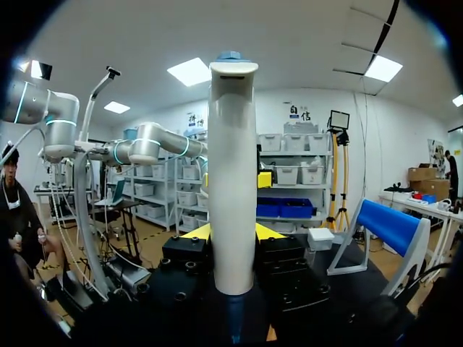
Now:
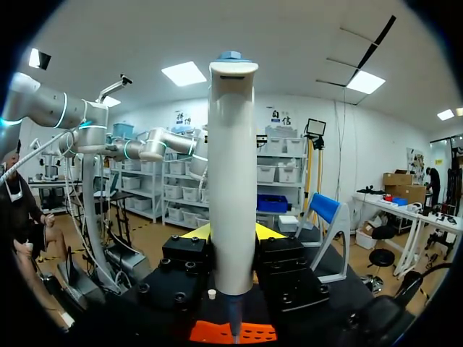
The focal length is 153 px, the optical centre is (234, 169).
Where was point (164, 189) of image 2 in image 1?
[177, 196]
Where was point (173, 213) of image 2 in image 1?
[187, 221]
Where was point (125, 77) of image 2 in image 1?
[112, 69]
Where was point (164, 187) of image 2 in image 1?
[177, 193]
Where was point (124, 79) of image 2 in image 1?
[110, 71]
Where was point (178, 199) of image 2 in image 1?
[192, 206]
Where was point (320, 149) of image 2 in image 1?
[344, 144]
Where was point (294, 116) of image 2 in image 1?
[313, 111]
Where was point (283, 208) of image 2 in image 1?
[307, 213]
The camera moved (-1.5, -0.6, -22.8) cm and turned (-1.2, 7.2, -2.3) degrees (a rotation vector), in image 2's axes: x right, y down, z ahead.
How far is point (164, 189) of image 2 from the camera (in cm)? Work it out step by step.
Match in image 1: (177, 196)
Lens distortion: too large to triangulate
Depth ≈ 253.2 cm
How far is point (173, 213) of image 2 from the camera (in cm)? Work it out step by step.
Match in image 1: (187, 221)
Lens distortion: too large to triangulate
Depth ≈ 250.4 cm
